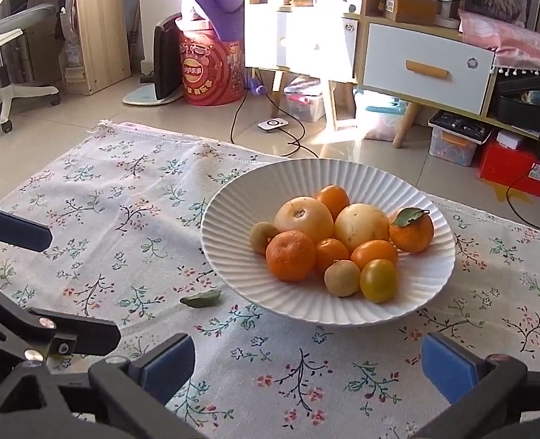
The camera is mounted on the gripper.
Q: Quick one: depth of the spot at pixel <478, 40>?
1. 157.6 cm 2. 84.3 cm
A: 2
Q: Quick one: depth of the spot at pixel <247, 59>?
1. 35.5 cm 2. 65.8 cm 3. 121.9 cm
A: 3
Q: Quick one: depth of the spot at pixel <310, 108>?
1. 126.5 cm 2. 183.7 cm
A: 1
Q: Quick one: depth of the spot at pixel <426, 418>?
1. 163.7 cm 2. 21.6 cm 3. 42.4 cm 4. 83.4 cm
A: 2
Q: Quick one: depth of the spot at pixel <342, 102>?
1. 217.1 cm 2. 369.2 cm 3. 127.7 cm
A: 3
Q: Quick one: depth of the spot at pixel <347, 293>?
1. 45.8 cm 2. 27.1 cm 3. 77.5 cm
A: 2
